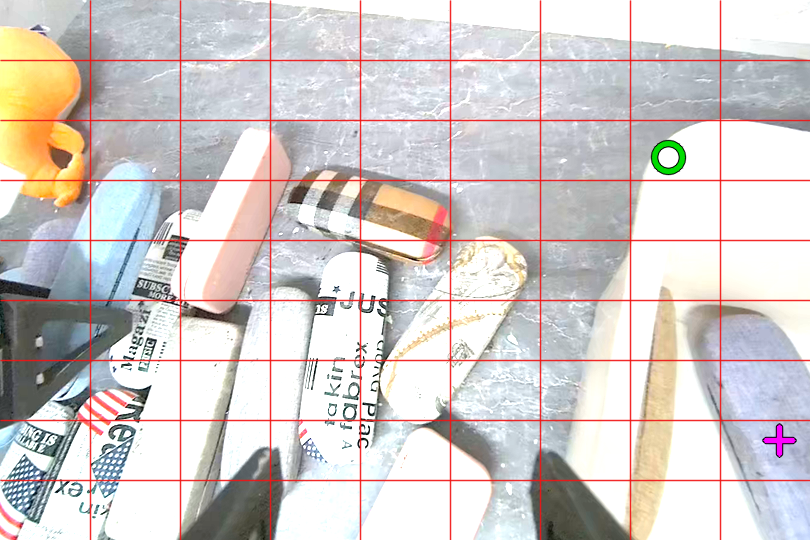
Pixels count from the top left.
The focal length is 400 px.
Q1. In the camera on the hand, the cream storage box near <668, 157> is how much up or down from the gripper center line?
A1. 0.032 m up

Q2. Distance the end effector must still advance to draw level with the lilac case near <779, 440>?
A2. 0.115 m

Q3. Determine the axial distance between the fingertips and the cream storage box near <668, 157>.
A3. 0.134 m

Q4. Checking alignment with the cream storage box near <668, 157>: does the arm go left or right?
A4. right

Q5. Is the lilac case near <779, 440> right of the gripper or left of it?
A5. right

